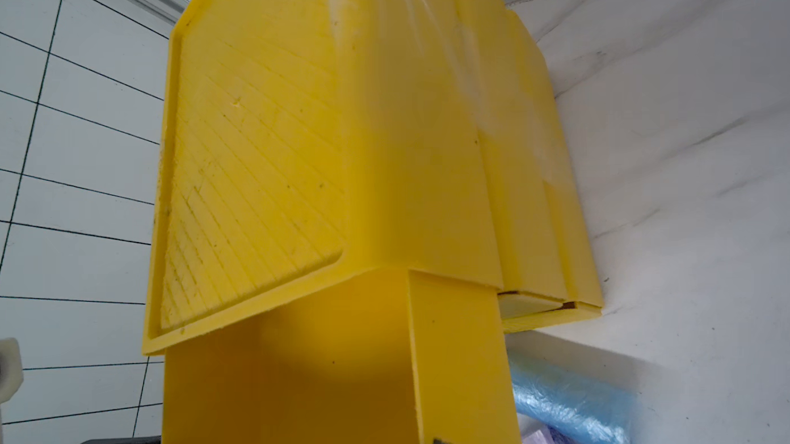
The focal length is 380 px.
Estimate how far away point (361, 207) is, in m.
0.11
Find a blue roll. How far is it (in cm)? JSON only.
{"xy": [568, 401], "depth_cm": 24.1}
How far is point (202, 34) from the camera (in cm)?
22.3
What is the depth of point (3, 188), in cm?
44.1
